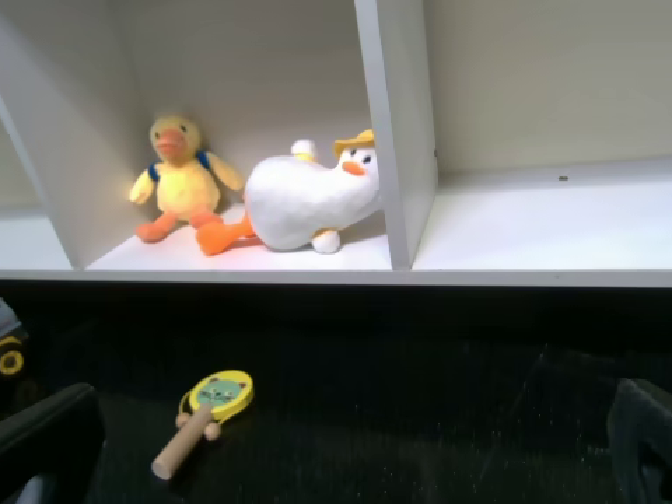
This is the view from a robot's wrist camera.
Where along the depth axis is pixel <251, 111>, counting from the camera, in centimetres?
48.2 cm or so.

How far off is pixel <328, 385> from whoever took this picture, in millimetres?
Approximately 353 mm.

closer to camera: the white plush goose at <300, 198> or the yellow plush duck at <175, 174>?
Looks like the white plush goose.

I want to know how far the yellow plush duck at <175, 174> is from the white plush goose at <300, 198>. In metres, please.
approx 0.184 m

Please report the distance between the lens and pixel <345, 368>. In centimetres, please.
Depth: 36.8 cm.

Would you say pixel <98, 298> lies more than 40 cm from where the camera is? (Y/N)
Y

